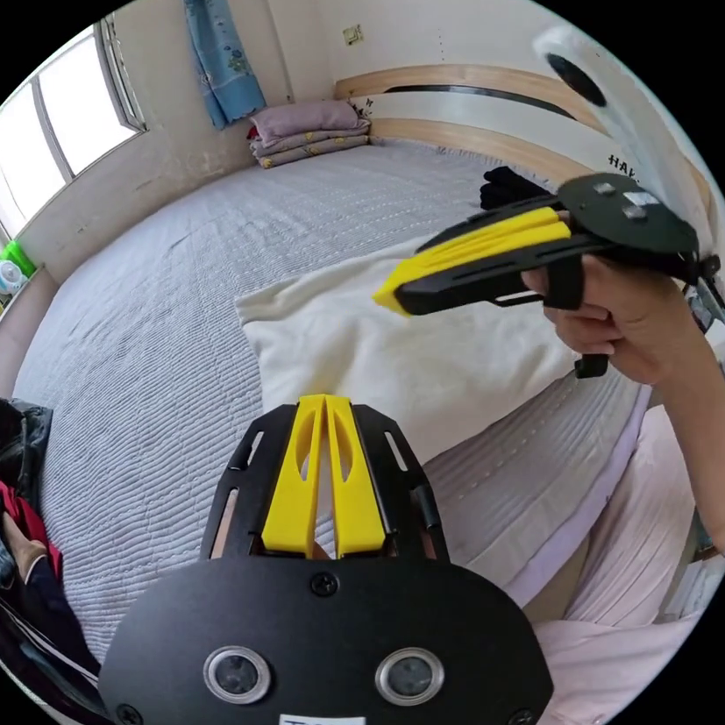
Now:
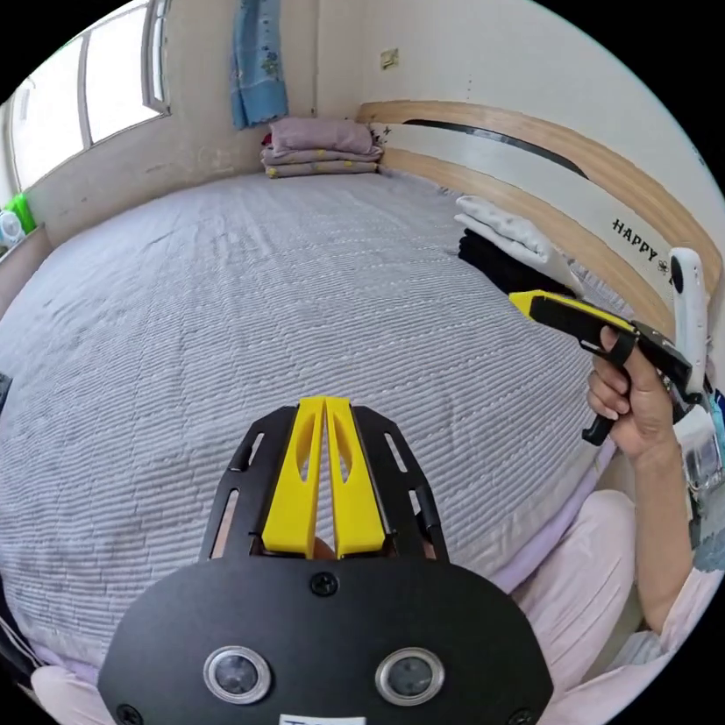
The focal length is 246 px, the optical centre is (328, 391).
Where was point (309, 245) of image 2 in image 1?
[342, 217]
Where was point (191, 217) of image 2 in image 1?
[203, 217]
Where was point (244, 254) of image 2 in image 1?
[279, 235]
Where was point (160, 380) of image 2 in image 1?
[244, 358]
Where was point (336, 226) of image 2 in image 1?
[358, 196]
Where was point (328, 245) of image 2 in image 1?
[360, 214]
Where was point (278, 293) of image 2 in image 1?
[334, 260]
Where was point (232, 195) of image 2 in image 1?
[236, 191]
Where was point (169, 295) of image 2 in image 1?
[218, 284]
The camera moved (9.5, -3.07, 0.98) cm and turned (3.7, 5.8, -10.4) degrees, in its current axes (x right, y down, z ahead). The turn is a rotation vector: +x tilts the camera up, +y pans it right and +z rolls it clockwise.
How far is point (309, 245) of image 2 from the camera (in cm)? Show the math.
Match in image 1: (342, 217)
Lens distortion: too large to triangulate
Depth ≈ 50.7 cm
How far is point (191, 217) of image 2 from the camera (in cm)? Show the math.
Match in image 1: (203, 217)
Lens distortion: too large to triangulate
Depth ≈ 69.5 cm
